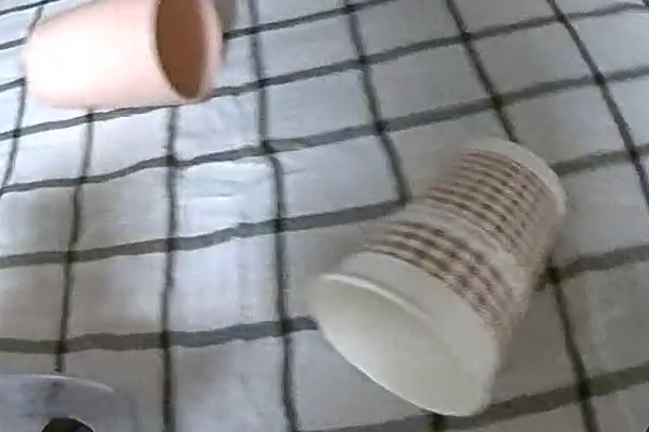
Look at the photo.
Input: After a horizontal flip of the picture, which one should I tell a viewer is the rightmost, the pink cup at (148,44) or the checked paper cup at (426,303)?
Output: the pink cup
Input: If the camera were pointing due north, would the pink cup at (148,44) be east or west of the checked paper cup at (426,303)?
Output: west
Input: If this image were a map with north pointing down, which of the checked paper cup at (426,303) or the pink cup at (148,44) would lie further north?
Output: the checked paper cup
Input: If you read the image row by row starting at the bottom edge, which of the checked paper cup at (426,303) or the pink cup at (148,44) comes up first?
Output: the checked paper cup
